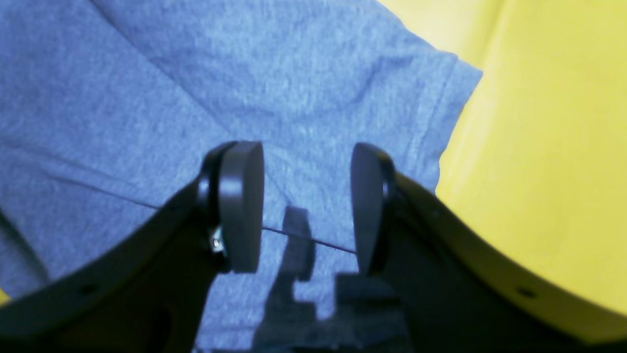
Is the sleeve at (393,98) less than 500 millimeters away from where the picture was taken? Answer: Yes.
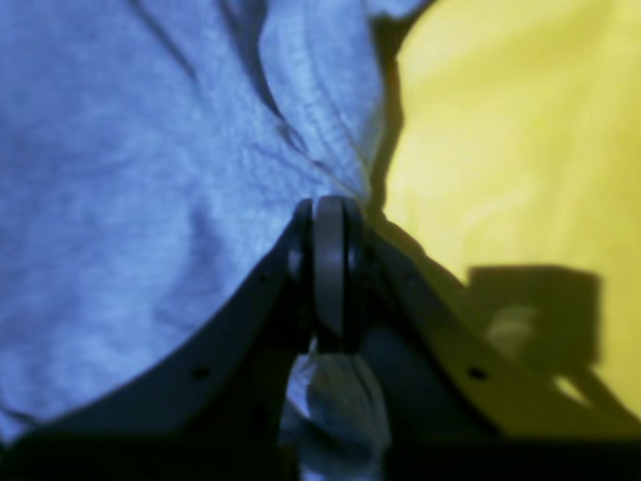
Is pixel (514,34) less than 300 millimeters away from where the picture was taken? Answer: Yes.
